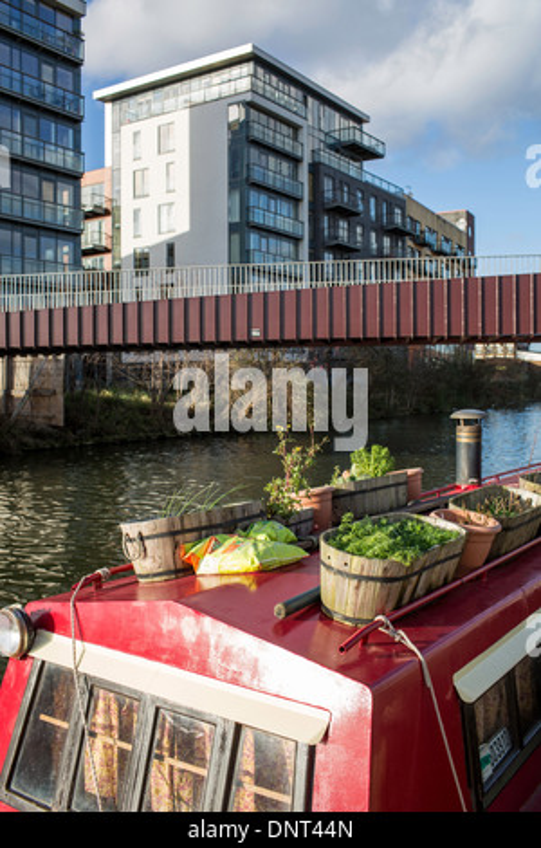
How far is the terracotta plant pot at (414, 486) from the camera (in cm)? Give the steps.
Edge pixels: (414, 468), (416, 500)
Real size ≈ 32.8 cm
Size in pixels = sqrt((416 - 414)^2 + (500 - 468)^2) = 32 px
Focal length ≈ 750 px
Depth = focal length * real size / size in pixels = 750 * 32.8 / 32 = 768.7 cm
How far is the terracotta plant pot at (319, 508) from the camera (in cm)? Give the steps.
Edge pixels: (319, 486), (319, 532)
Real size ≈ 37.5 cm
Size in pixels = 532 - 486 = 46 px
Depth = focal length * real size / size in pixels = 750 * 37.5 / 46 = 611.4 cm
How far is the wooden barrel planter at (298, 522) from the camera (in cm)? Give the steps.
Edge pixels: (300, 508), (300, 540)
Real size ≈ 24.9 cm
Size in pixels = 540 - 508 = 32 px
Depth = focal length * real size / size in pixels = 750 * 24.9 / 32 = 583.6 cm
